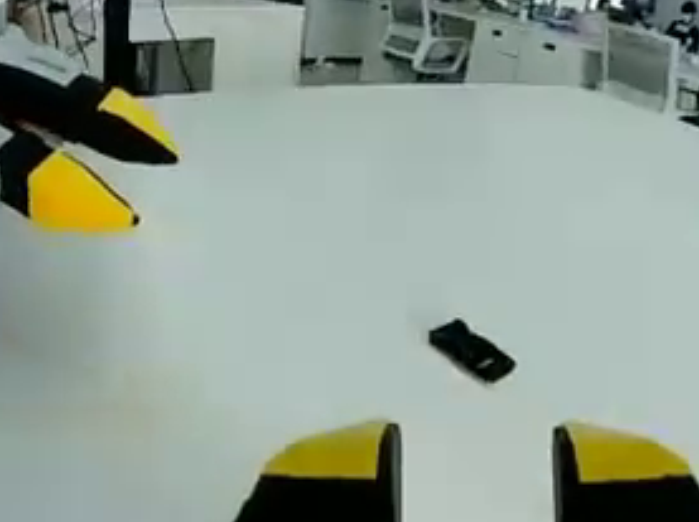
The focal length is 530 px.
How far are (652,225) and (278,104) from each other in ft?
1.50

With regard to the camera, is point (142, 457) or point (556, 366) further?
point (556, 366)

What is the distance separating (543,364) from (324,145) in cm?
33.9

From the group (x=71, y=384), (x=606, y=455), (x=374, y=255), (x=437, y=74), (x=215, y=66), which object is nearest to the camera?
(x=606, y=455)

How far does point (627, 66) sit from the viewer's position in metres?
2.17

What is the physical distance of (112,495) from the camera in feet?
0.56

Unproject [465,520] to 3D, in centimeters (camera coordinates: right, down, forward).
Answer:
(3.6, 9.5, 17.3)

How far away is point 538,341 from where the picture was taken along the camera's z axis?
0.27 metres

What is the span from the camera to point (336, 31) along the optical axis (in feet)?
13.57

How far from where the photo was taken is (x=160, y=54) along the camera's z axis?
2.03 meters

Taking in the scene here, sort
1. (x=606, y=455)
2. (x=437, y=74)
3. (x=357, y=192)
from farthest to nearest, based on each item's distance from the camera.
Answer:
(x=437, y=74)
(x=357, y=192)
(x=606, y=455)

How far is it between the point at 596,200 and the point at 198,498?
1.386ft

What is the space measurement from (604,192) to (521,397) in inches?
12.61

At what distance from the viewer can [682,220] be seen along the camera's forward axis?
0.42 m

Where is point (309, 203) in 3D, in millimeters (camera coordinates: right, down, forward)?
(-31, -43, 397)

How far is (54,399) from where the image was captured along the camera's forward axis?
20.5cm

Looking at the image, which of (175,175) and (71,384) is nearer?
(71,384)

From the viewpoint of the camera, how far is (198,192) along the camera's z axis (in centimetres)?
39.8

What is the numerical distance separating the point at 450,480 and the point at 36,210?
0.20 metres

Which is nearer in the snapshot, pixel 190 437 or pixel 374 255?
pixel 190 437

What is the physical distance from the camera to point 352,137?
54.6 cm

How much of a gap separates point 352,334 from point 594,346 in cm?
12.9

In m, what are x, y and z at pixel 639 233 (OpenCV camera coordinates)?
(0.239, -0.020, 0.393)
